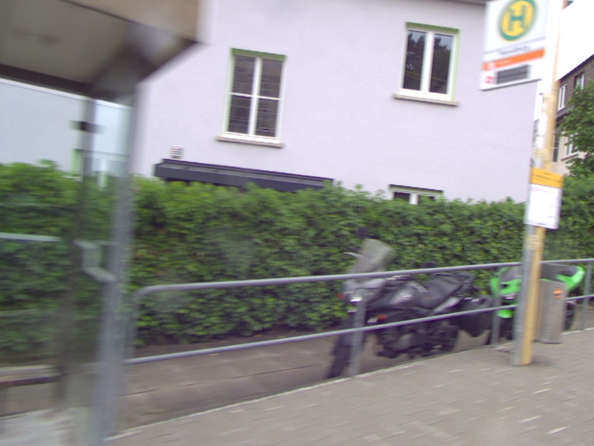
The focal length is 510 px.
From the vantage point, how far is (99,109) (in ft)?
12.0

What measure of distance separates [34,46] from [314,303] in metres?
4.82

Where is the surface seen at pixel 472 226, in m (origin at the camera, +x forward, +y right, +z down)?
(8.29, 2.90, 0.05)

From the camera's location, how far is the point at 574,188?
9.62 meters

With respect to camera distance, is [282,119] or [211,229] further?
[282,119]

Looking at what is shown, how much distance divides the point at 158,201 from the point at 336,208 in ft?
8.01

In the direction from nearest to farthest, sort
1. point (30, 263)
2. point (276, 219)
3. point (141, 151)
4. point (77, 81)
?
point (77, 81)
point (30, 263)
point (276, 219)
point (141, 151)

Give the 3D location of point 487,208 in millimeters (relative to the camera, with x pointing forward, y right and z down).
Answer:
(8492, 3234, -243)

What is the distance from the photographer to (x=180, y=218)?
6.11 m

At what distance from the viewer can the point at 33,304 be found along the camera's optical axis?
17.9ft

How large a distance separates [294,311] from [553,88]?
4.08m

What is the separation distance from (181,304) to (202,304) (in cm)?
26

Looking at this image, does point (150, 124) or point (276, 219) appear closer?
point (276, 219)

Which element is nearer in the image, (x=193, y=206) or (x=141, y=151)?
(x=193, y=206)

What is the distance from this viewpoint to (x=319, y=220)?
6.96 metres

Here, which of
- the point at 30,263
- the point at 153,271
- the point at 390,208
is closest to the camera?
the point at 30,263

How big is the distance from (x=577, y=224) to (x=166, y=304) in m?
8.03

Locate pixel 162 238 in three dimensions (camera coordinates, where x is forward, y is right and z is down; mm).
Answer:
(6044, -1589, 177)

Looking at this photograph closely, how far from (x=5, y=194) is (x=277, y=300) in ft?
10.9

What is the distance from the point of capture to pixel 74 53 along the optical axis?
3.15 m

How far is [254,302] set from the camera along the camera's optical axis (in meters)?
6.60

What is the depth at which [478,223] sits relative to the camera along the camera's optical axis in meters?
8.32

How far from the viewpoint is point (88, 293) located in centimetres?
579
